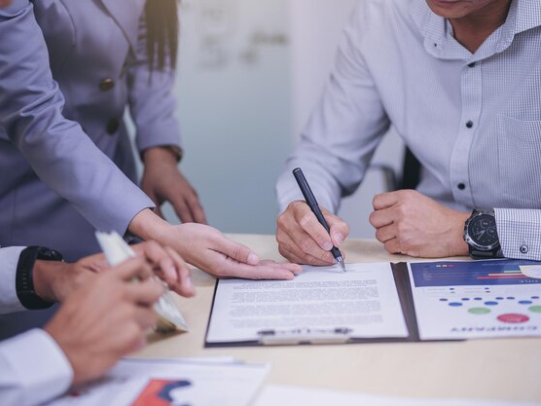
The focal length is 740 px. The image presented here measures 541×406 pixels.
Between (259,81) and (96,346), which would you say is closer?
(96,346)

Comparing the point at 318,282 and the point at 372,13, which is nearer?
the point at 318,282

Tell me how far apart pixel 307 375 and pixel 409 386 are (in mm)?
123

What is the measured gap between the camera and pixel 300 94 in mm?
3120

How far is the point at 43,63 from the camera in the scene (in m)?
1.31

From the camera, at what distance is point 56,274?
3.70ft

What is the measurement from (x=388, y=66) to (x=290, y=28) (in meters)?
1.44

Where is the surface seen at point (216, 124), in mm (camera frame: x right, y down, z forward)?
(-223, -325, 3049)

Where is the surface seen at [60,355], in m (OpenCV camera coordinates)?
(-0.24, 0.17, 0.84)

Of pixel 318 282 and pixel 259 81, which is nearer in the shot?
pixel 318 282

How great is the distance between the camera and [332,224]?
130 centimetres

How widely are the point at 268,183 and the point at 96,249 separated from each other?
157 centimetres

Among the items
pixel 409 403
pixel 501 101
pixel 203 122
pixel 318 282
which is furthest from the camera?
pixel 203 122

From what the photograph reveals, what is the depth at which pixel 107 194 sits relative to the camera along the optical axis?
1295 millimetres

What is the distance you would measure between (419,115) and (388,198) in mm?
312

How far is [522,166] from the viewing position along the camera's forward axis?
153 cm

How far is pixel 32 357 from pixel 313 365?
13.3 inches

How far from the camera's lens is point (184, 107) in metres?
3.03

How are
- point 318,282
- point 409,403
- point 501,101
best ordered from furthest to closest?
point 501,101, point 318,282, point 409,403

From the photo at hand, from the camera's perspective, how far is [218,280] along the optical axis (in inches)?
48.3

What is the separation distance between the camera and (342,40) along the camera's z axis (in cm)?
177

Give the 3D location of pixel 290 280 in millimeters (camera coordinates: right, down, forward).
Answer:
(32, 125, 1191)

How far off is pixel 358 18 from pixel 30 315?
99 cm
